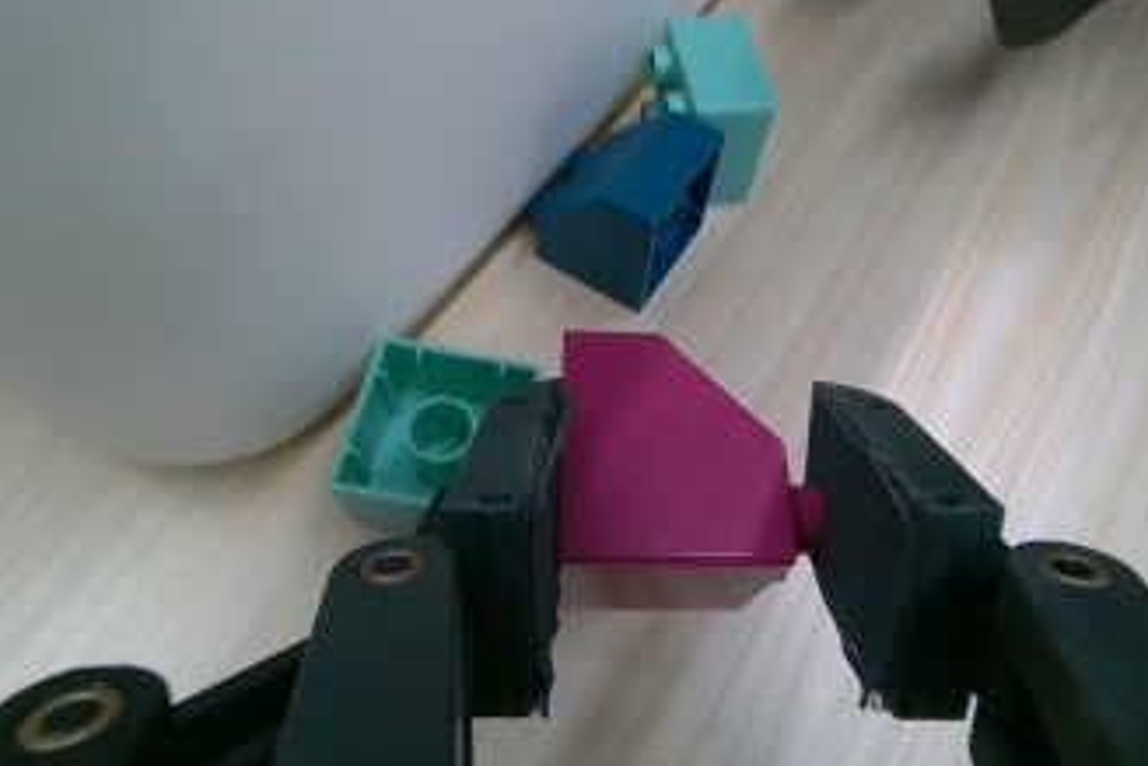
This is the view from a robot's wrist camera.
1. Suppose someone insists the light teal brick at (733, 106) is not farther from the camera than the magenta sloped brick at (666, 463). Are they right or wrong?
wrong
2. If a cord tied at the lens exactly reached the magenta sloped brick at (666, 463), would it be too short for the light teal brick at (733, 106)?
yes
